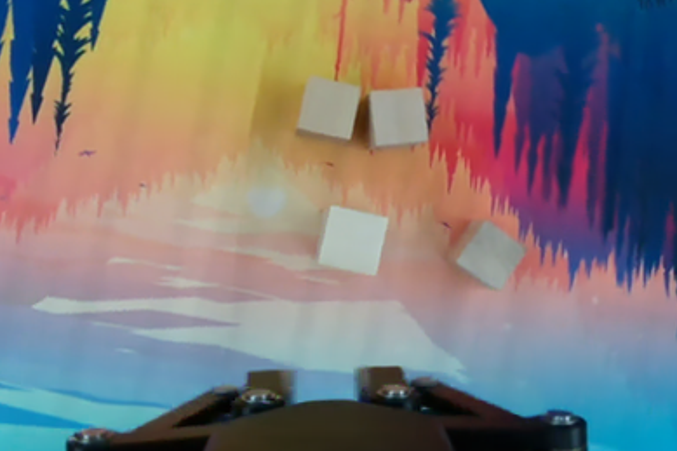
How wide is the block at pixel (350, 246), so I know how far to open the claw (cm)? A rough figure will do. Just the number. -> 3
